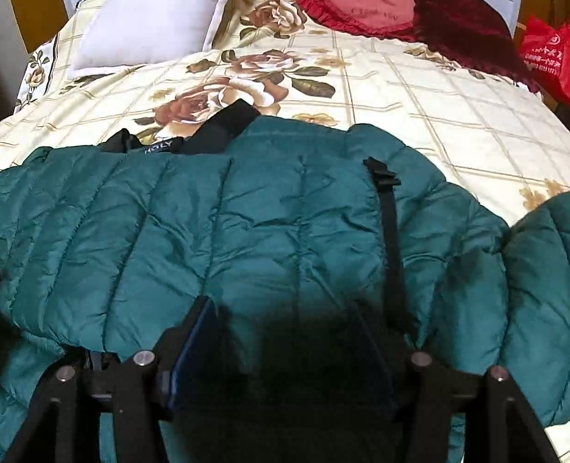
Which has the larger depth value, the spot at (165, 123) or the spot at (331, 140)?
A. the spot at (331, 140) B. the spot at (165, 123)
B.
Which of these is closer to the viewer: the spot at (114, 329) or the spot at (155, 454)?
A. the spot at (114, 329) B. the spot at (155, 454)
B.
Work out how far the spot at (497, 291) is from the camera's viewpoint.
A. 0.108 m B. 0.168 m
A.
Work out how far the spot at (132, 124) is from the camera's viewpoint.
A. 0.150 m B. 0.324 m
B.
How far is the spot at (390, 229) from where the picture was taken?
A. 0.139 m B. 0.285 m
A.
